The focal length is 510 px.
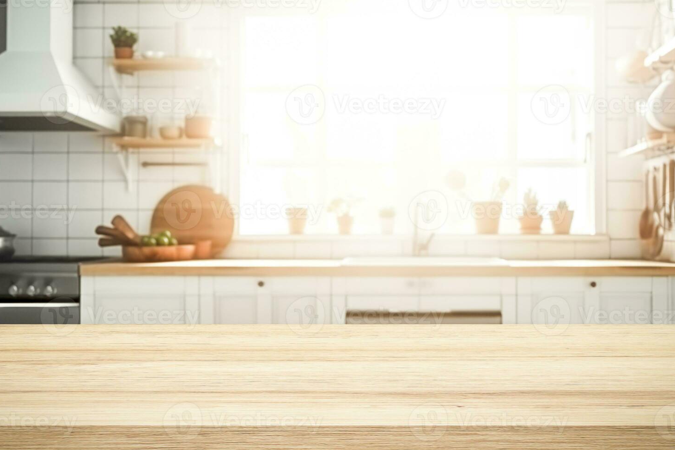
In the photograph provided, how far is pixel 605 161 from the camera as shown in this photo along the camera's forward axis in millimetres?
2895

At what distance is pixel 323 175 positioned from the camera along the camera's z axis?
3.04 metres

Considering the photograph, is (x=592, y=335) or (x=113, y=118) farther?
(x=113, y=118)

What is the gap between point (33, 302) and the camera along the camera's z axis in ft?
7.25

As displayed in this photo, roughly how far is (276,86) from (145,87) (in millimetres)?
746

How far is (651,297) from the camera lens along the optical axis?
7.29ft

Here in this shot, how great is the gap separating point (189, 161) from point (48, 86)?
0.79 m

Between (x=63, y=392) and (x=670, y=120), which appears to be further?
(x=670, y=120)

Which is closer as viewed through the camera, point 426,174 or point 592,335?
point 592,335

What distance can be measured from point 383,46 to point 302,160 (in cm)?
83

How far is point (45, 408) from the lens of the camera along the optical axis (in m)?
0.47

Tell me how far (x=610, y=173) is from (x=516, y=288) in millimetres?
1172

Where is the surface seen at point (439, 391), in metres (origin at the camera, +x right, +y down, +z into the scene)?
(0.11, 0.17, 0.53)

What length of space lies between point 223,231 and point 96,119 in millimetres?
857

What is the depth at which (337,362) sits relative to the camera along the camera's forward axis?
2.11ft

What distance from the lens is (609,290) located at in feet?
7.30

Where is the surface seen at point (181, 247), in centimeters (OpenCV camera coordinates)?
(-77, 11, 252)

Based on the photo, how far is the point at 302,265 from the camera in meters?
2.29

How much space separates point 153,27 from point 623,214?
2895 millimetres

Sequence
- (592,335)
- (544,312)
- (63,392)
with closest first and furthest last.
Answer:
1. (63,392)
2. (592,335)
3. (544,312)

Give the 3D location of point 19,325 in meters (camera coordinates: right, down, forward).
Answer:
(-0.60, 0.19, 0.96)

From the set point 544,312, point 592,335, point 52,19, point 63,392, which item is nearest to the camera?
point 63,392

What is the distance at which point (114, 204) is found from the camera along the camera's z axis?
9.64 ft
